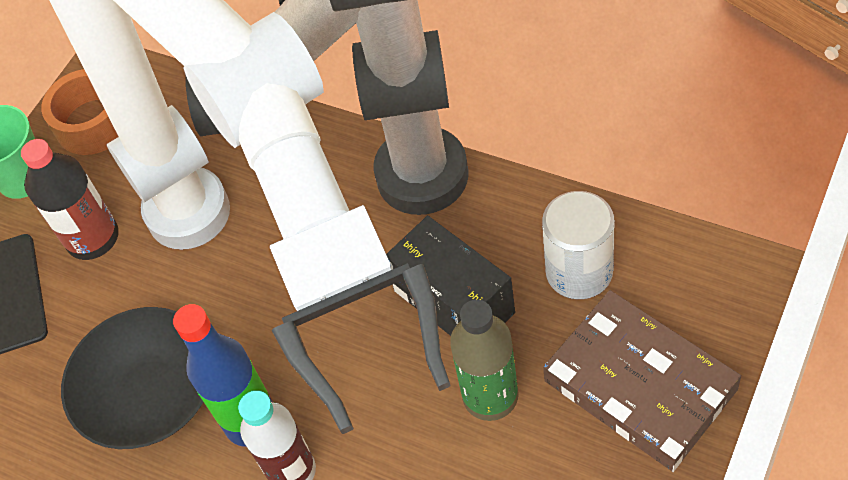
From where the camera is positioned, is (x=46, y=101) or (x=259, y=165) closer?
(x=259, y=165)

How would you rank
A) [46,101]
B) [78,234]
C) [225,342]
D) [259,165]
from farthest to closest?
[46,101] → [78,234] → [225,342] → [259,165]

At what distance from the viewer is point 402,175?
138.8 centimetres

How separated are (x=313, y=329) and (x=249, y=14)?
1546 millimetres

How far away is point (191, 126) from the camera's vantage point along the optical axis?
1.521 meters

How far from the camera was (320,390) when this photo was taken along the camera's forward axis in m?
0.870

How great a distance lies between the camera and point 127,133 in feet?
4.065

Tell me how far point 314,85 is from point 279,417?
35.0 centimetres

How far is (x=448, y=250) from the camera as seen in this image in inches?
50.67

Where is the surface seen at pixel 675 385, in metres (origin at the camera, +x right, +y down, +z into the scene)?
(0.253, 0.146, 1.220)

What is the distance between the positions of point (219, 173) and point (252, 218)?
0.083 meters

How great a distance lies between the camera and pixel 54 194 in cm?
132.6

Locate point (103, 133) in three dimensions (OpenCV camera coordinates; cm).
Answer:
(-39.5, -13.1, 149.5)

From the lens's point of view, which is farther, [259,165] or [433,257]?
[433,257]

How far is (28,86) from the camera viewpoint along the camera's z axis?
8.876 feet

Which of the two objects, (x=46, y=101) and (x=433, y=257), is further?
(x=46, y=101)

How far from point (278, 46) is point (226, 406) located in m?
0.413

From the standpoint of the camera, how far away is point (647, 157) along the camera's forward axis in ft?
7.890

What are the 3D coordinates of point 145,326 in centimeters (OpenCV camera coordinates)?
(-30.9, 9.6, 134.6)

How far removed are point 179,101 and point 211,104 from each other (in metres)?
0.621

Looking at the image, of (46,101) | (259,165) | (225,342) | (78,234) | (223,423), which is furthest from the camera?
(46,101)

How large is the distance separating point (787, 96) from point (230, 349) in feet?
5.339

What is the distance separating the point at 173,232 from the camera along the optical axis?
139.6 centimetres
